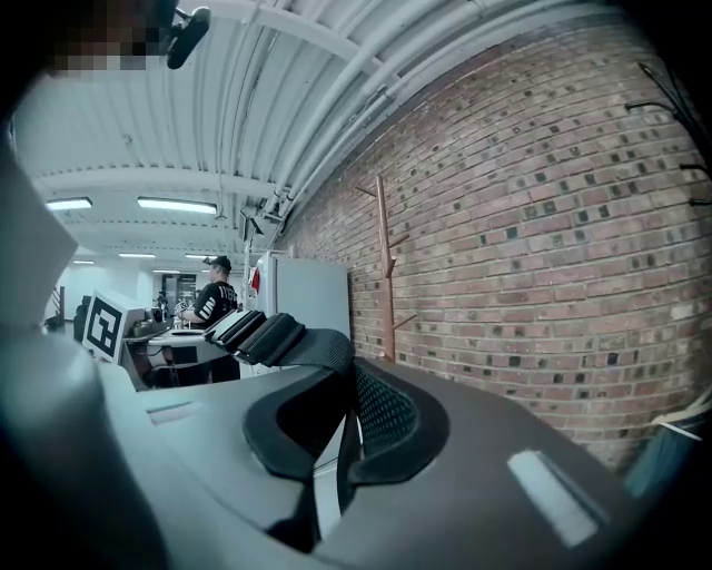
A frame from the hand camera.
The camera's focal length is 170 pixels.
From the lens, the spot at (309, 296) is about 97.0cm away.
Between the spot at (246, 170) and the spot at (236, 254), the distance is 283.2cm.
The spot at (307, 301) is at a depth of 95.7cm.
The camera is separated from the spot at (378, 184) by 60.4cm.
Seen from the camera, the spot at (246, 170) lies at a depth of 175.4cm.
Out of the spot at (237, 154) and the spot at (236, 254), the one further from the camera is the spot at (236, 254).
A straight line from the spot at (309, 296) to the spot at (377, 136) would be 124.7cm long.
